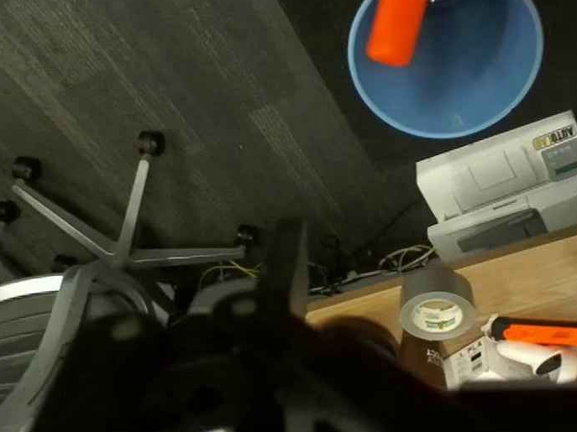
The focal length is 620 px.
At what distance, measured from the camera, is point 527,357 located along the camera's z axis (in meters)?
0.957

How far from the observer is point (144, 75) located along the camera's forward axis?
1512 millimetres

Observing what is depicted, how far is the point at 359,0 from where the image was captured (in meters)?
0.394

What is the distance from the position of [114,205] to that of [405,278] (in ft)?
3.555

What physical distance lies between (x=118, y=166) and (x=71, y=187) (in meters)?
0.162

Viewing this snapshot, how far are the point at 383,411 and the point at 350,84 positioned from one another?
14.75 inches

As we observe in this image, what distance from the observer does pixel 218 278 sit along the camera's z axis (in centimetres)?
190.5

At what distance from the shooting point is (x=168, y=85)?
4.987ft

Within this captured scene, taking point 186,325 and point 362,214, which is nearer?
point 186,325

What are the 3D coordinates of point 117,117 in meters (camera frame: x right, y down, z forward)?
(-0.415, -0.244, 1.596)

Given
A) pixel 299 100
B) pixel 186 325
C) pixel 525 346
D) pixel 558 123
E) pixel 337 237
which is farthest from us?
pixel 337 237

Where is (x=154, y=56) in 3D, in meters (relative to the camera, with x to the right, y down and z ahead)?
(-0.301, -0.367, 1.477)

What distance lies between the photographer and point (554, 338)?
3.009 feet

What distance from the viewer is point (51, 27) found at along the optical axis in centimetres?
147.2

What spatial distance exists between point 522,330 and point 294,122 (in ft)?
2.677

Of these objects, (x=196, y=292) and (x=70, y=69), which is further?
(x=196, y=292)

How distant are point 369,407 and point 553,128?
1328 millimetres

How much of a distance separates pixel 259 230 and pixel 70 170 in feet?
1.689

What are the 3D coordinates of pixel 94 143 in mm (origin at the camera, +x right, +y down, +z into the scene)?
(-486, -186, 1659)

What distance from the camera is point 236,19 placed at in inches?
54.71

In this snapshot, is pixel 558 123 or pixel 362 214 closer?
pixel 558 123

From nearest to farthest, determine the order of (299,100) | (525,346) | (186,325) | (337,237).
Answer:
1. (186,325)
2. (525,346)
3. (299,100)
4. (337,237)

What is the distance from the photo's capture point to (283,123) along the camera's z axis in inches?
60.75
